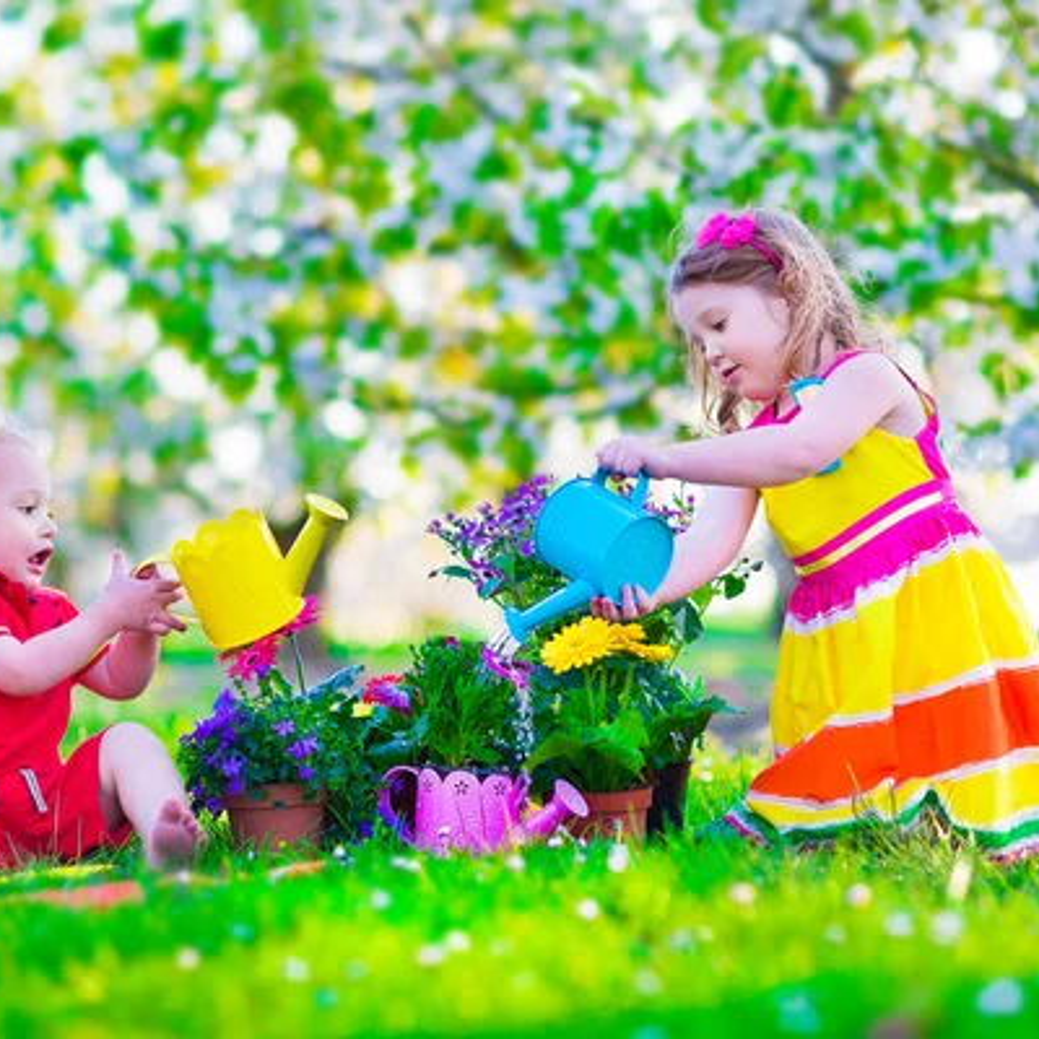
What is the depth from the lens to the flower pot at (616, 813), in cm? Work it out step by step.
Opposite edges: (571, 825), (647, 825)
Real size across the line of sight ~ 14.5 cm
Size in the image = 647 - 571 = 76 px
Focal length ~ 1650 px
Distance = focal length * real size / size in the image = 1650 * 14.5 / 76 = 314.8 cm
